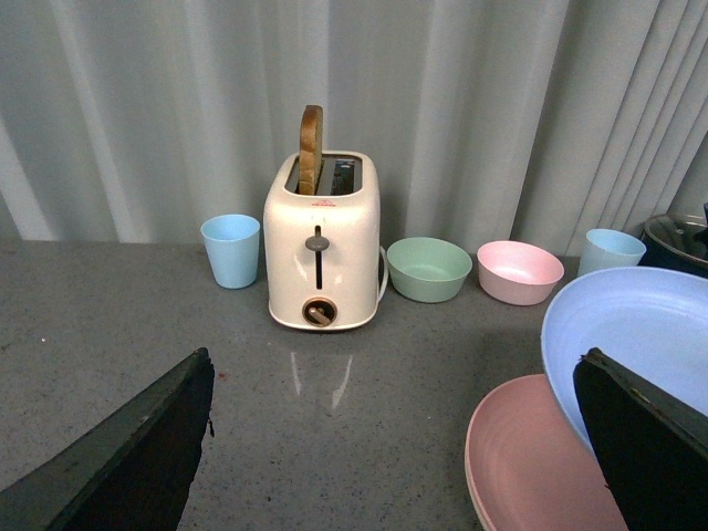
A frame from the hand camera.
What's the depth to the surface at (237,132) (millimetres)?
629 mm

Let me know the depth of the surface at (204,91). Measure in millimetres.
579 mm

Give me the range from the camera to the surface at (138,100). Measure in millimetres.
615 mm

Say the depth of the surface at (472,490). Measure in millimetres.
334 mm

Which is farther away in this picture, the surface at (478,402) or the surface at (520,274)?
the surface at (520,274)

